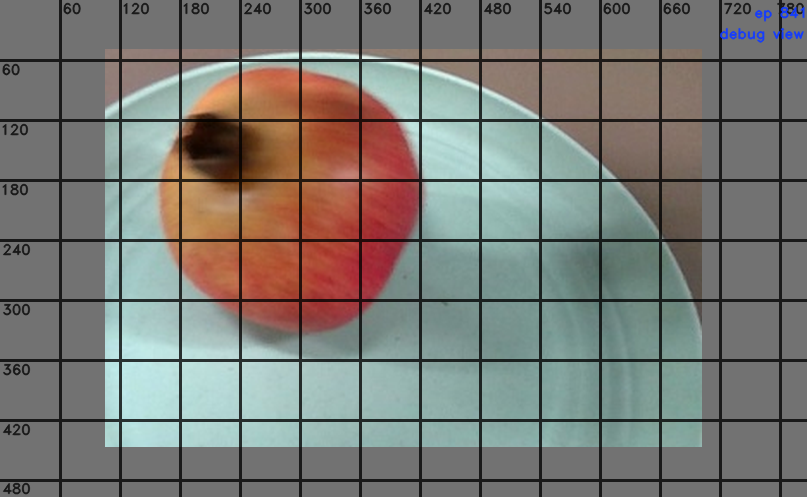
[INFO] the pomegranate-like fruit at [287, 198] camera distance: 17.5 cm
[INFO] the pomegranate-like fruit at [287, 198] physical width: 7.2 cm
